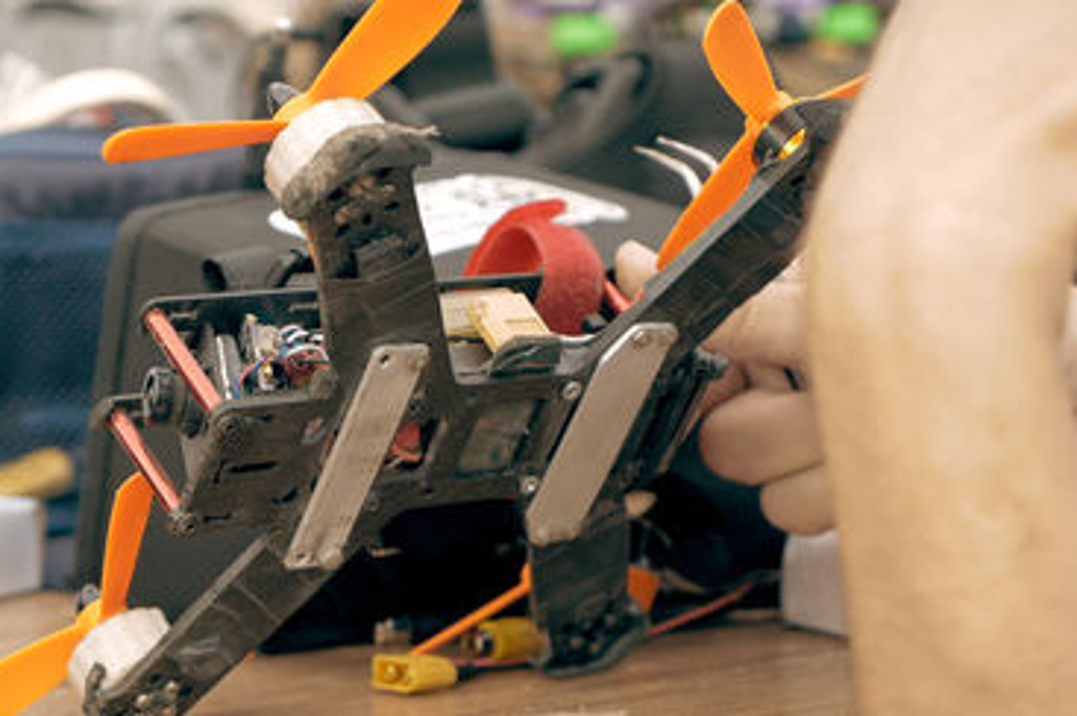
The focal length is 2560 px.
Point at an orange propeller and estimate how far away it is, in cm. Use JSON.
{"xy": [51, 649], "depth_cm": 84.2}
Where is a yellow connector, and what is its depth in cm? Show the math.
Pixel: (415, 673)
Endpoints: (374, 673), (459, 673)
Span in the image = 459 − 374 = 85 px
Real span ≈ 3.0 cm
Depth = focal length × real span / span in the image = 2560 × 3.0 / 85 = 90.4 cm
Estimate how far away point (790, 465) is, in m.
0.91
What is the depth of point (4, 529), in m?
1.06
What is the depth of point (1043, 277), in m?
0.59
